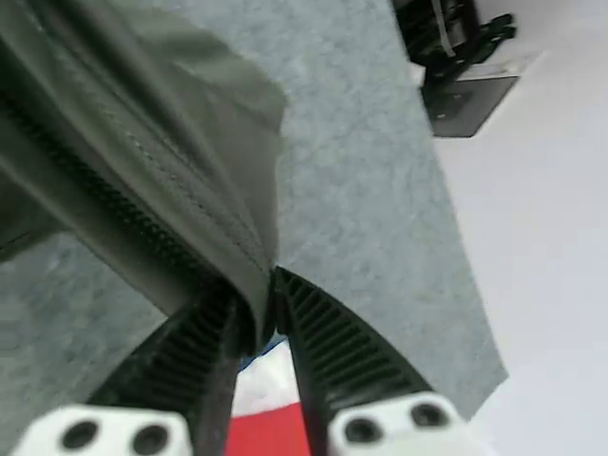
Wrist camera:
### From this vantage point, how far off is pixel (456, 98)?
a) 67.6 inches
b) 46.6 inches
b)

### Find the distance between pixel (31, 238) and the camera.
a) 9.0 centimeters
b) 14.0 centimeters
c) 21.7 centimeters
c)

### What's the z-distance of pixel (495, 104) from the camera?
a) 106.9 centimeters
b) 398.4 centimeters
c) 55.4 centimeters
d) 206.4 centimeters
a)

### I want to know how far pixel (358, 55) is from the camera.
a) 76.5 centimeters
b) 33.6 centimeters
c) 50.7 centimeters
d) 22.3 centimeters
b)

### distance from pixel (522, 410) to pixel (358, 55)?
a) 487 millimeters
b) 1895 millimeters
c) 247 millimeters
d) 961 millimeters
a)

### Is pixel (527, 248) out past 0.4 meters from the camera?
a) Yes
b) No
a)

